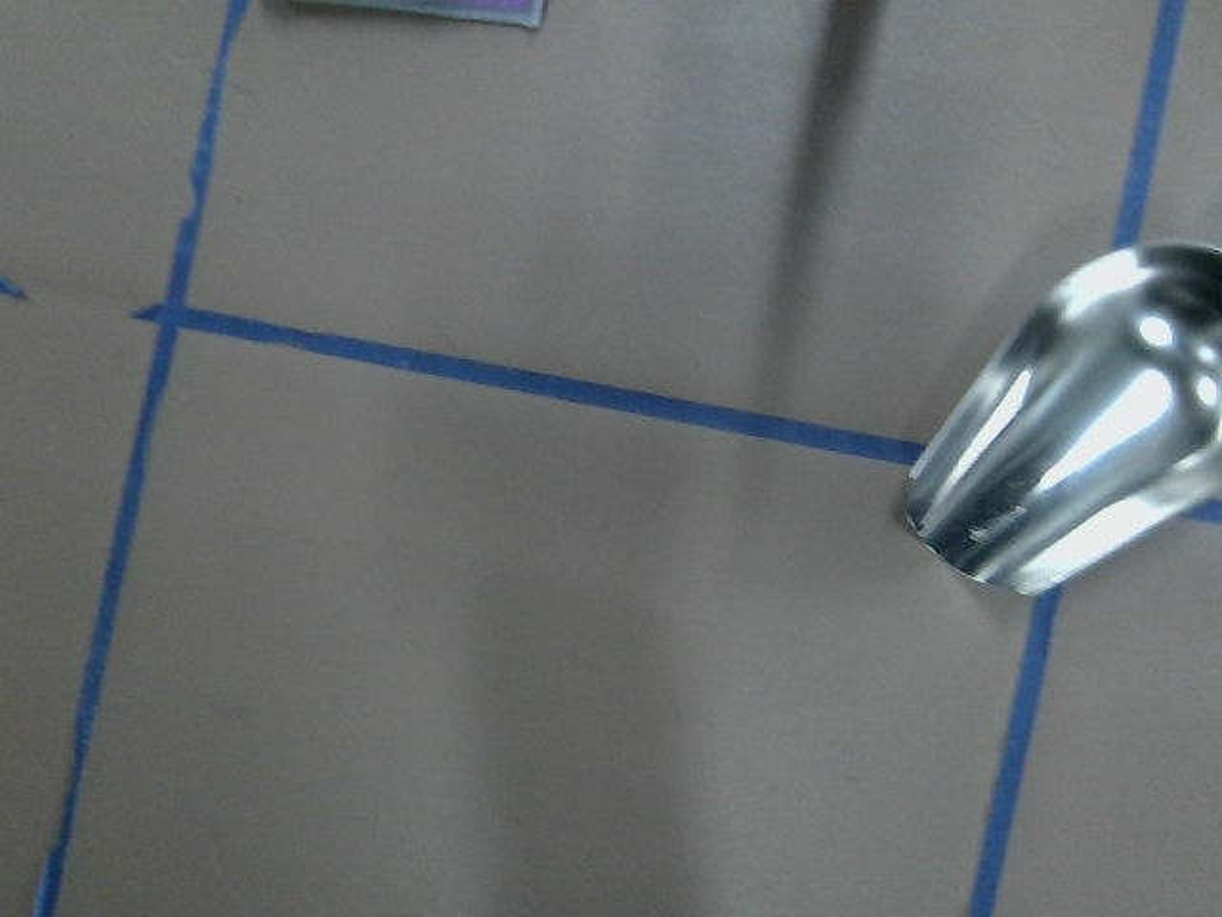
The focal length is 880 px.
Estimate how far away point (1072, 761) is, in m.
0.363
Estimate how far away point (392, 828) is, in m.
0.391
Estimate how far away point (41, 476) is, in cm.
41.0
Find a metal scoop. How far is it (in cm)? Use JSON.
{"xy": [1070, 449], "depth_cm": 34.6}
